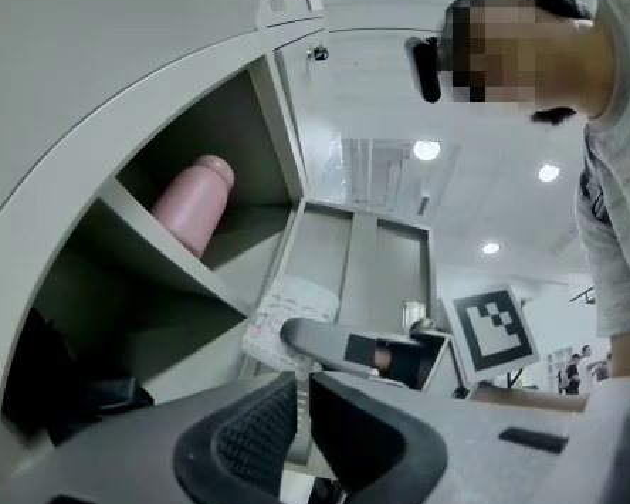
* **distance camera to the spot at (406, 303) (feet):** 1.1
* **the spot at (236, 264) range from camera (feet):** 1.3
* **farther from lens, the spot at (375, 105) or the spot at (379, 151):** spot at (379, 151)
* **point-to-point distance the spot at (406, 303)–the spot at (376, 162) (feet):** 14.7
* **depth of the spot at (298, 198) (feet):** 1.3
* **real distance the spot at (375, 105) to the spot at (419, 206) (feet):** 12.9
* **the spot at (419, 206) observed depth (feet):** 15.8
